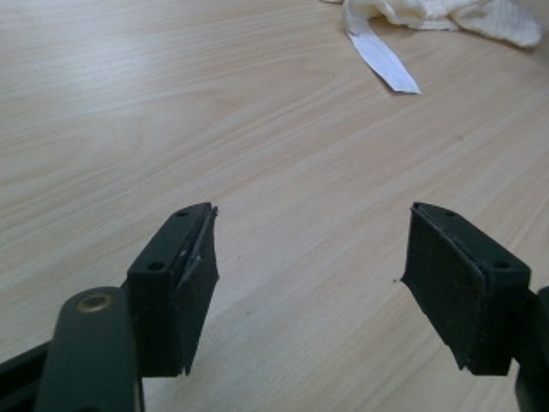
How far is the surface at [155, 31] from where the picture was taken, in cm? 24.1cm
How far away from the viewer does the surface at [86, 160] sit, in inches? 6.9in
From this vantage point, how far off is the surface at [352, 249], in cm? 17.8cm
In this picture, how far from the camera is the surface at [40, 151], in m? 0.171m
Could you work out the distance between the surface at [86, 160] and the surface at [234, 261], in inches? 3.3in
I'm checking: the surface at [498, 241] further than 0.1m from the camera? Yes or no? Yes
